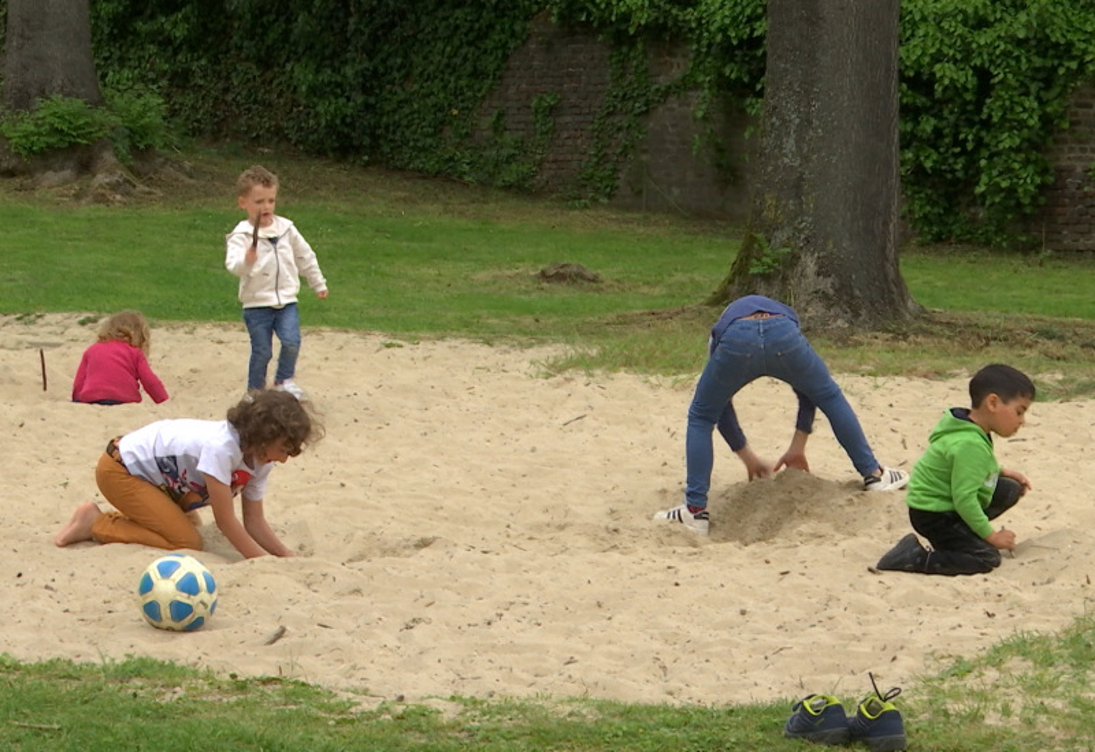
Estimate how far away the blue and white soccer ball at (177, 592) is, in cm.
1100.1
